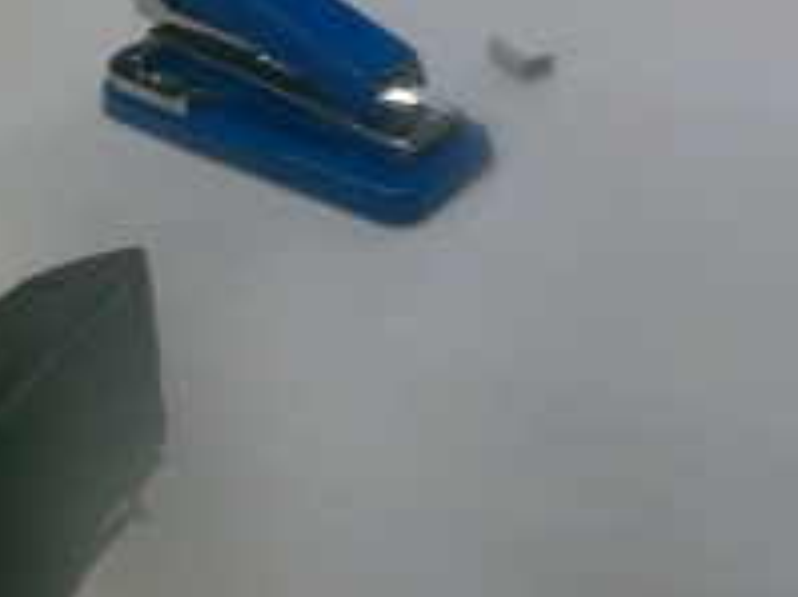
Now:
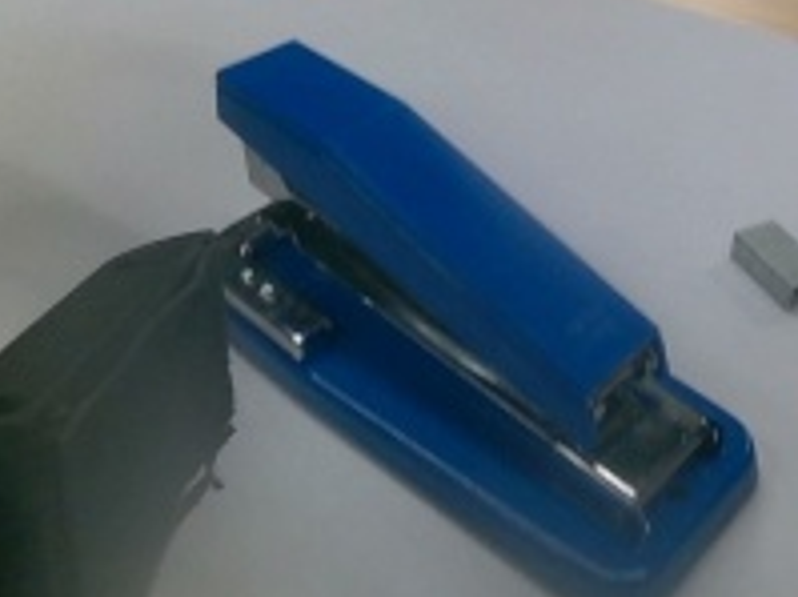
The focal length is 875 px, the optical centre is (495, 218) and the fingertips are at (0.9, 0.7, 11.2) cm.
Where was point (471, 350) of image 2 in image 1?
[297, 77]
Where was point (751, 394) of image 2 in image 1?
[495, 122]
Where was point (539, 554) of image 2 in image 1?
[343, 189]
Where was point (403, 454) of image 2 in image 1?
[254, 156]
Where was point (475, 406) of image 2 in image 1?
[302, 118]
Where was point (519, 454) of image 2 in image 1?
[333, 141]
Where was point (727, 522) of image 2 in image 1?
[473, 177]
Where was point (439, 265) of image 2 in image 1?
[273, 20]
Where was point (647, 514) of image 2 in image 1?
[414, 157]
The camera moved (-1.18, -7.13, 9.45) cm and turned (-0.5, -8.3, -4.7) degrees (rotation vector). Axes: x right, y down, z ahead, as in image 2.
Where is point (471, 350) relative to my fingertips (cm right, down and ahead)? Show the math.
Match in image 1: (297, 77)
Lens distortion: small
Corrected for the turn = (297, 77) rotated by (0.5, 8.3, 4.7) degrees = (439, 62)
Parallax in y = 62 − 350 = -288 px
Pixels from centre = 62 − 218 = -156 px
Depth = (focal length × move down − pixels from centre × move ahead) / parallax = (875 × (-7.13) − (-156) × 9.45) / (-288) = (-6238.75 − (-1474.2)) / (-288) = -4764.55 / (-288) = 16.5 cm
Right of the camera = (x − centre x) × depth / focal length = (471 − 495) × 16.5 / 875 = -0.5 cm
Down from the camera = (y − centre y) × depth / focal length = (350 − 218) × 16.5 / 875 = 2.5 cm
From the fingertips = (right, down, depth) − fingertips = (-0.5, 2.5, 16.5) − (0.9, 0.7, 11.2) = (-1.4, 1.8, 5.3) cm
Between the fingers? no
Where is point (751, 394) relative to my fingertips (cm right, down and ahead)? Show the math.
Match in image 1: (495, 122)
Lens distortion: small
Corrected for the turn = (495, 122) rotated by (0.5, 8.3, 4.7) degrees = (631, 119)
Parallax in y = 119 − 394 = -275 px
Pixels from centre = 119 − 218 = -99 px
Depth = (focal length × move down − pixels from centre × move ahead) / parallax = (875 × (-7.13) − (-99) × 9.45) / (-275) = (-6238.75 − (-935.55)) / (-275) = -5303.2 / (-275) = 19.3 cm
Right of the camera = (x − centre x) × depth / focal length = (751 − 495) × 19.3 / 875 = 5.6 cm
Down from the camera = (y − centre y) × depth / focal length = (394 − 218) × 19.3 / 875 = 3.9 cm
From the fingertips = (right, down, depth) − fingertips = (5.6, 3.9, 19.3) − (0.9, 0.7, 11.2) = (4.7, 3.2, 8.1) cm
Between the fingers? no
